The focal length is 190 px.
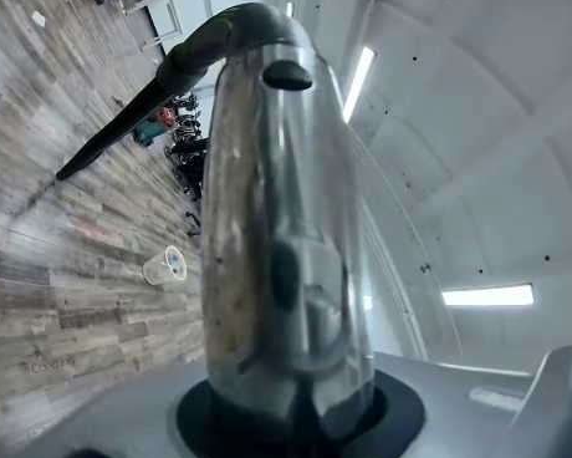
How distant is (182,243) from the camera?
2.131 meters

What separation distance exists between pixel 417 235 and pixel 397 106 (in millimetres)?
2174

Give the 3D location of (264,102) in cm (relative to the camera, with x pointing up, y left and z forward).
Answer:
(5.2, 0.9, 7.1)

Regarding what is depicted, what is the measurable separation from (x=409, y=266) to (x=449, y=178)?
68.71 inches

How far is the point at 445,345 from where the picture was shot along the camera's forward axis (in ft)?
7.892

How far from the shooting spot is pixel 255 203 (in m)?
0.063

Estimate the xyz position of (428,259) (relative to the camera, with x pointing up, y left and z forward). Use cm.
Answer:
(-39.1, -203.4, 228.9)

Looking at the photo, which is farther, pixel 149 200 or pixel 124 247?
pixel 149 200

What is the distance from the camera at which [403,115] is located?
2.615 metres

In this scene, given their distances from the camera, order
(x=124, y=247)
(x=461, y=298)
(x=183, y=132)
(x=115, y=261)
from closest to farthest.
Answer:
(x=115, y=261) → (x=124, y=247) → (x=461, y=298) → (x=183, y=132)

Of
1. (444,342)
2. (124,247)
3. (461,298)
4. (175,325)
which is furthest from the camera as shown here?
(444,342)

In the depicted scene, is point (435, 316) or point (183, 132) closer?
point (435, 316)

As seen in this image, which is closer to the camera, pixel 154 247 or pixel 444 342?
pixel 154 247

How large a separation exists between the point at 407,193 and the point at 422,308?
7.300 ft

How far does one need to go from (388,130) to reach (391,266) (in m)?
2.458

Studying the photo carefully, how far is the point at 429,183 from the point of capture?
2.687 m

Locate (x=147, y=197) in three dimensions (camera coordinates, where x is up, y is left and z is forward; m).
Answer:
(0.344, 1.371, 1.649)

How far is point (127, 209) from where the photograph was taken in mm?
1261

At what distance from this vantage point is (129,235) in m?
1.189

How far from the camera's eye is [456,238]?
2.413 meters

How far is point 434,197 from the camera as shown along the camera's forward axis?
8.777ft

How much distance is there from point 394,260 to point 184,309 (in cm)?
342.3

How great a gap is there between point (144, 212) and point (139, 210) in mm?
81
